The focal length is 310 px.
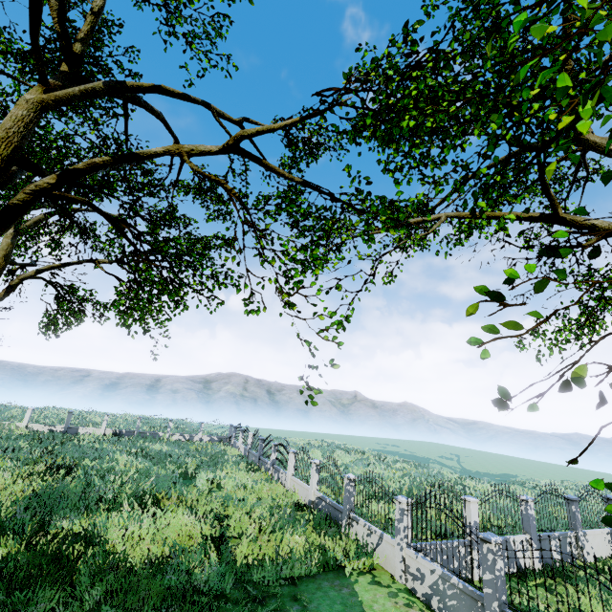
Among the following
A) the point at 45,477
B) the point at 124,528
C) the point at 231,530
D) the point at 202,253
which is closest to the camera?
the point at 124,528

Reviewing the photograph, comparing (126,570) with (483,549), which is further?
(126,570)

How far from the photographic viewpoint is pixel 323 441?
159 ft

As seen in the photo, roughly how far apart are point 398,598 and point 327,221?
36.5ft

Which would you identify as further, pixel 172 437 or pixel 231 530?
pixel 172 437

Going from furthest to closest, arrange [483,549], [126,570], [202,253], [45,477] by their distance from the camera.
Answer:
[202,253] > [45,477] > [126,570] > [483,549]

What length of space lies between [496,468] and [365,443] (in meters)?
23.1

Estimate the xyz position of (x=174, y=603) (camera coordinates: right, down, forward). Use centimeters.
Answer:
(-316, 715, 734)

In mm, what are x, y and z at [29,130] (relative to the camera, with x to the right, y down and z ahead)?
(-8156, -5170, 9016)

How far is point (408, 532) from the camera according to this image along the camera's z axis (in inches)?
388

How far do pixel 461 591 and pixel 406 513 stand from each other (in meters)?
2.33

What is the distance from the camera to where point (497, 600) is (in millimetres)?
6949

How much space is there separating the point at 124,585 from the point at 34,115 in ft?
42.9

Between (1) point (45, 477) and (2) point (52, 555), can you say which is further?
(1) point (45, 477)

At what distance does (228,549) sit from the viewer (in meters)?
9.84

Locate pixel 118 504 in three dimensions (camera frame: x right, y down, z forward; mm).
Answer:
(-7398, 7812, 12047)

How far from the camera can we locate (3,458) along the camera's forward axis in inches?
685

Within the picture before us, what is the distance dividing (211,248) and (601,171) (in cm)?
3174

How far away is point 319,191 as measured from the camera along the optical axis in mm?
9047

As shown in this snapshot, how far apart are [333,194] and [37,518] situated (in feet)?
48.0

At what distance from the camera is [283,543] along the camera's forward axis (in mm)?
10734

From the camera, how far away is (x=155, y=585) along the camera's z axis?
7.44 m

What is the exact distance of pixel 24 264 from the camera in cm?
2522
